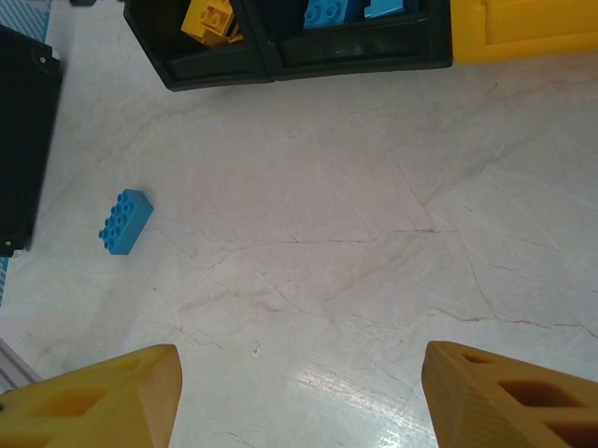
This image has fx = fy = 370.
1. In the gripper frame, how far must I translate up or down so I'm aligned with the yellow bin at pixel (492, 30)?
A: down 7.9 cm B: up 7.9 cm
B
2. The blue brick at pixel (129, 215), left or right of the fingertips, and how much?
A: left 16.7 cm B: right 16.7 cm
A
3. How far forward, along the gripper's axis, is the blue brick at pixel (129, 215) from the tips of the jaws?
A: 49.3 cm B: 26.1 cm
B
4. If you want to line up with the yellow bin, is it a left or a right move?
A: left B: right
B
5. How far away does the yellow bin sit from the point where this was shot?
A: 17.0 cm B: 38.3 cm C: 11.3 cm D: 25.5 cm
A
